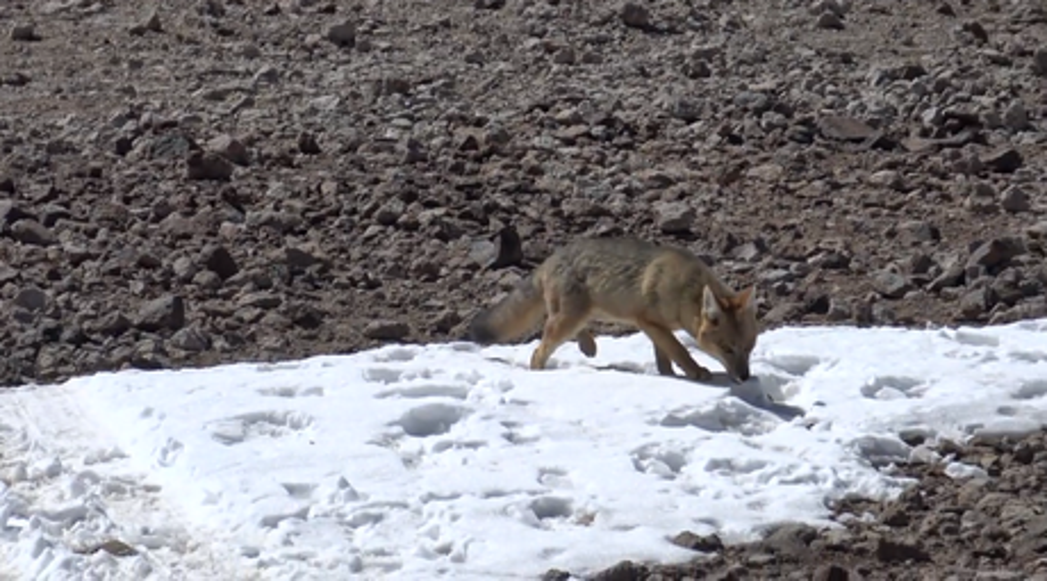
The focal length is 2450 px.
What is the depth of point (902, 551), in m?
9.922
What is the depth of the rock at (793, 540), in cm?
1002.3
